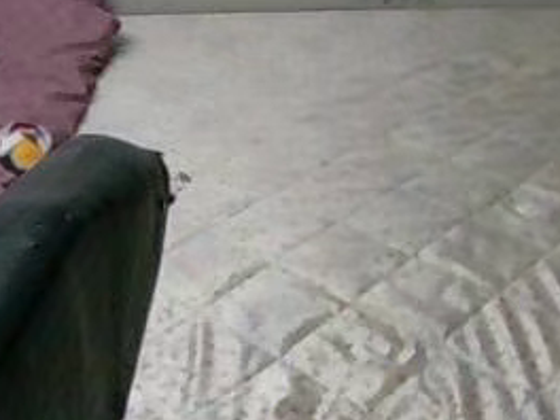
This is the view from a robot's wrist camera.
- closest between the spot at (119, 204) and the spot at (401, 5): The spot at (119, 204).
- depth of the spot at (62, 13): 1.263 metres.
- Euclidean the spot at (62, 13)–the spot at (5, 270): 1.257 metres.
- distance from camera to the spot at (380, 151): 1.024 metres.
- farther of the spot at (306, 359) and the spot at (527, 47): The spot at (527, 47).
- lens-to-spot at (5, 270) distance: 0.073 metres.
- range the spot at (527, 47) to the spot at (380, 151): 0.399 metres.
